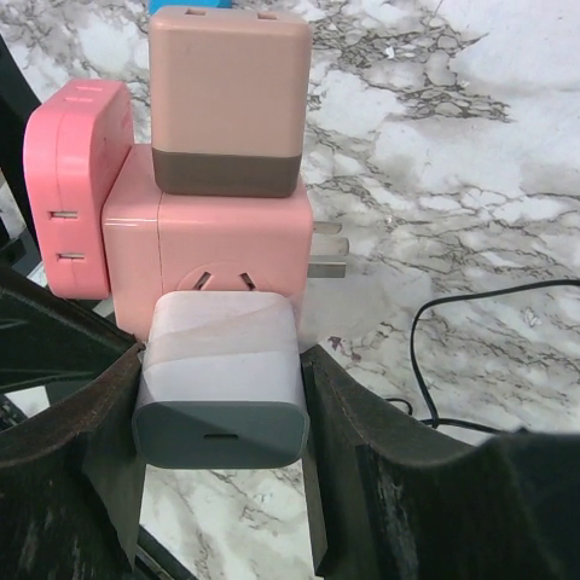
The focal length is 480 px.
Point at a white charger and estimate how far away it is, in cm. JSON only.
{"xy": [220, 404], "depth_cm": 10.7}
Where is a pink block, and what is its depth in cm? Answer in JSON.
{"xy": [77, 141], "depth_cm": 11.7}
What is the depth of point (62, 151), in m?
0.116
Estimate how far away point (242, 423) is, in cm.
11.1
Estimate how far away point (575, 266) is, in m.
0.258
